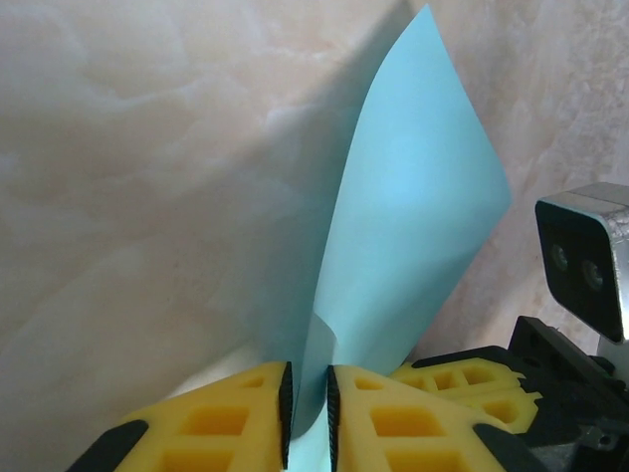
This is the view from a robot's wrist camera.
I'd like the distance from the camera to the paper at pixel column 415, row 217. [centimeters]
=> Its depth is about 14.5 cm.
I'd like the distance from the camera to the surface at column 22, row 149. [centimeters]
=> Its depth is about 6.5 cm.
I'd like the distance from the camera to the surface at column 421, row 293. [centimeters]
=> Its depth is about 15.6 cm.
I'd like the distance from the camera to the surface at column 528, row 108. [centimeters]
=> Its depth is about 20.8 cm.
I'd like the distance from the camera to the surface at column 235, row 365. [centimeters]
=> Its depth is about 10.5 cm.
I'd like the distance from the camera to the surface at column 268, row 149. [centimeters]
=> Its depth is about 10.0 cm.
